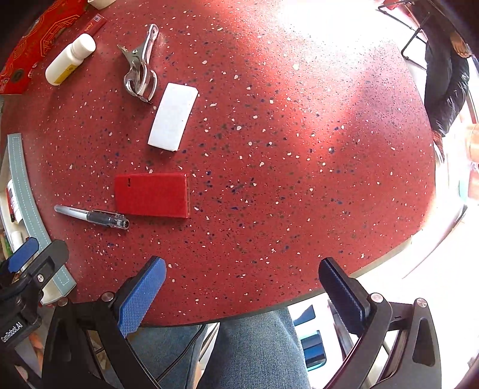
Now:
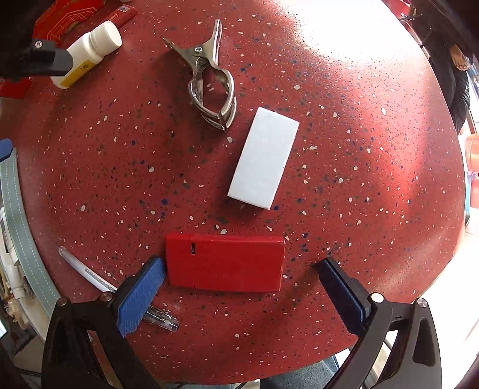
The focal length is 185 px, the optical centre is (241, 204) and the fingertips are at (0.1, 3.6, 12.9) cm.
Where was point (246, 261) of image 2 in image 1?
[159, 190]
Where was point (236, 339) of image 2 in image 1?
[169, 269]
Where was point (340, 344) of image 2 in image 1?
[272, 296]
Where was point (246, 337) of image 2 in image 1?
[177, 268]
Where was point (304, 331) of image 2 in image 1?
[227, 270]
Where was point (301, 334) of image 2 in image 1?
[224, 274]
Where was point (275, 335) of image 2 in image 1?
[200, 270]
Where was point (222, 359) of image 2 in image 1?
[165, 294]
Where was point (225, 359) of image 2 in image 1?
[166, 293]
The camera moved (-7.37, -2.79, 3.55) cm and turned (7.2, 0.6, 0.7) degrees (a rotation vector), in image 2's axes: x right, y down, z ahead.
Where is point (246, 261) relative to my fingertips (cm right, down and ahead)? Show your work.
Match in image 1: (159, 190)
Lens distortion: small
Corrected for the turn = (159, 190) rotated by (-7.2, -0.6, -0.7) degrees = (157, 214)
Shift in x = 157 - 246 = -89 px
Pixels from centre = 157 - 241 = -84 px
Depth = (focal length × move right - pixels from centre × move ahead) / shift = (185 × (-7.37) - (-84) × 3.55) / (-89) = (-1363.45 - (-298.2)) / (-89) = -1065.25 / (-89) = 12.0 cm
Right of the camera = (x - centre x) × depth / focal length = (246 - 241) × 12.0 / 185 = 0.3 cm
Down from the camera = (y - centre y) × depth / focal length = (261 - 204) × 12.0 / 185 = 3.7 cm
Offset = (right, down, depth) - fingertips = (0.3, 3.7, 12.0) - (0.1, 3.6, 12.9) = (0.2, 0.1, -0.9) cm
Would closing now pinch that exact spot? yes
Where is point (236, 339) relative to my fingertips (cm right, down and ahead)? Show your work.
Match in image 1: (169, 269)
Lens distortion: too large to triangulate
Depth by eye ≈ 13.6 cm
Right of the camera ≈ -0.5 cm
Down from the camera ≈ 12.3 cm
Offset = (right, down, depth) - fingertips = (-0.5, 12.3, 13.6) - (0.1, 3.6, 12.9) = (-0.6, 8.7, 0.7) cm
Would closing now pinch that exact spot? no
